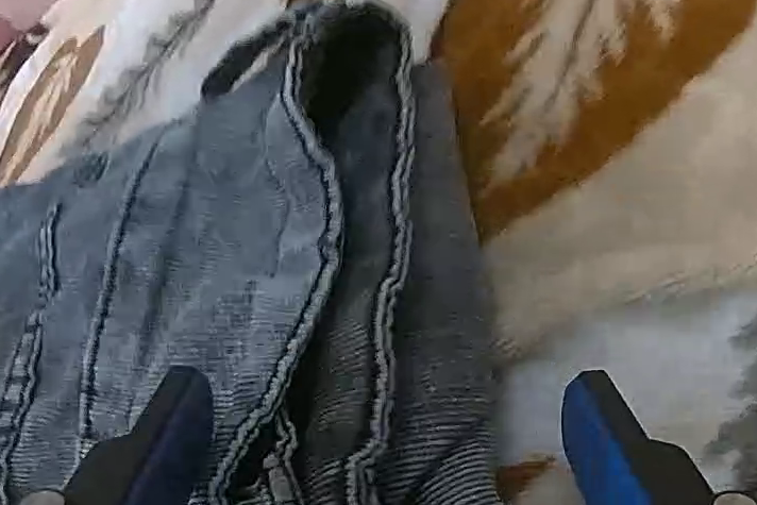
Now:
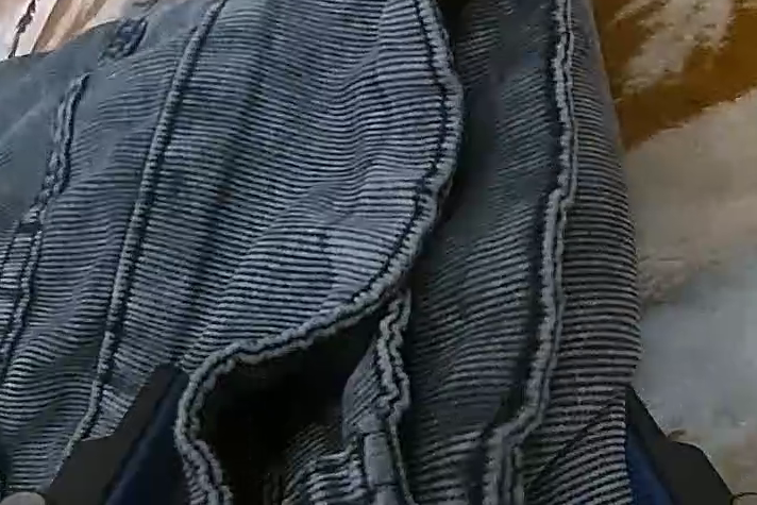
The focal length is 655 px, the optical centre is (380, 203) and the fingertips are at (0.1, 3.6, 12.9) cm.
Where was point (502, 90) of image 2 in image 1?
[364, 199]
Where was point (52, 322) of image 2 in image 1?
[49, 395]
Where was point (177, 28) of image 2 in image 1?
[128, 159]
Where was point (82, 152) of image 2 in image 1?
[65, 264]
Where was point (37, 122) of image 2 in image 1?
[24, 243]
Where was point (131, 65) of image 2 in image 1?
[95, 191]
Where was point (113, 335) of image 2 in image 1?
[87, 396]
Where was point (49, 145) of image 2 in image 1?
[38, 261]
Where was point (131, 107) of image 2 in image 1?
[97, 224]
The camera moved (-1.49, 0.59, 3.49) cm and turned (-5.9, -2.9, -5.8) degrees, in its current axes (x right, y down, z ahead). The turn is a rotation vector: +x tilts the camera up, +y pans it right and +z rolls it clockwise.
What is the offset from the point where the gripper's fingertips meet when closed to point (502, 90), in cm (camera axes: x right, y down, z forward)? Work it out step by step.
Match in image 1: (364, 199)
Lens distortion: small
Without the rotation = (364, 199) rotated by (5.9, 2.9, 5.8) degrees = (401, 131)
Shift in x = 401 − 502 = -101 px
Pixels from centre = 401 − 380 = 21 px
Depth = (focal length × move right − pixels from centre × move ahead) ÷ shift = (655 × (-1.49) − 21 × 3.49) ÷ (-101) = (-975.95 − 73.29) ÷ (-101) = -1049.24 ÷ (-101) = 10.4 cm
Right of the camera = (x − centre x) × depth ÷ focal length = (502 − 380) × 10.4 ÷ 655 = 1.9 cm
Down from the camera = (y − centre y) × depth ÷ focal length = (90 − 203) × 10.4 ÷ 655 = -1.8 cm
From the fingertips = (right, down, depth) − fingertips = (1.9, -1.8, 10.4) − (0.1, 3.6, 12.9) = (1.8, -5.4, -2.5) cm
Between the fingers? no
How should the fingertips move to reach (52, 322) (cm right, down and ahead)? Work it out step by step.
Match in image 1: (49, 395)
Lens distortion: too large to triangulate
Depth ≈ 12.0 cm
Right of the camera ≈ -6.7 cm
Down from the camera ≈ 2.4 cm
From the fingertips = (right, down, depth) − fingertips = (-6.7, 2.4, 12.0) − (0.1, 3.6, 12.9) = (-6.8, -1.2, -0.9) cm
Between the fingers? no
